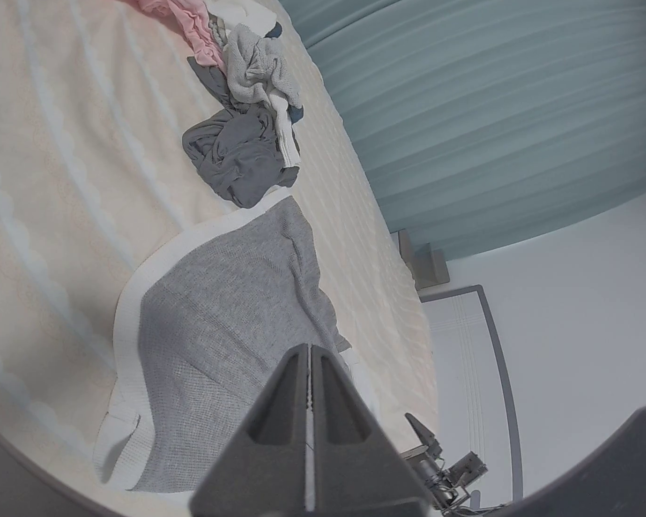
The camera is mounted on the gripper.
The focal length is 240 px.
- 3D distance between the surface at (447,210) and the surface at (442,58): 938 millimeters
- the surface at (453,126) → the surface at (487,221) length: 731 millimeters
- Euclidean distance the surface at (460,294) to the surface at (386,411): 1145 millimeters
- deeper of the surface at (386,411) and the surface at (442,58): the surface at (442,58)
- the surface at (460,294) depth value: 1512 millimeters
- the surface at (487,221) range from camera: 1505 millimeters
- the surface at (428,98) observed depth: 1074 millimeters
